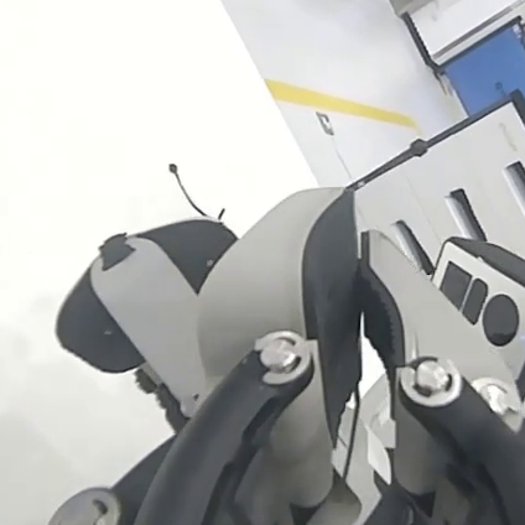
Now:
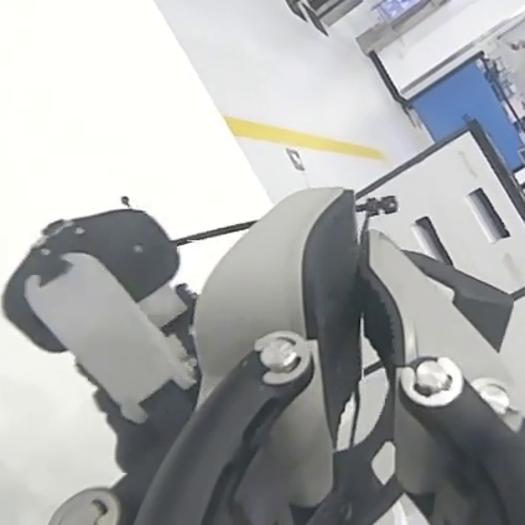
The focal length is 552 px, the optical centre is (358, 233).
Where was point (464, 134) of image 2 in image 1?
[507, 104]
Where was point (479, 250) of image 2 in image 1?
[515, 226]
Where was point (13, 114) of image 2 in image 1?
[57, 75]
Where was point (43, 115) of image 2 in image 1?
[88, 77]
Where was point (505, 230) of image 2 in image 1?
out of view
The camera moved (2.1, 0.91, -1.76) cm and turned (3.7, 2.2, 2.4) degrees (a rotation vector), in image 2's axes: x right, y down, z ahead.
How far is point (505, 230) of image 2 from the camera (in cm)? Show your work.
Same point in image 1: out of view, so can't triangulate
Estimated depth ≈ 112.0 cm
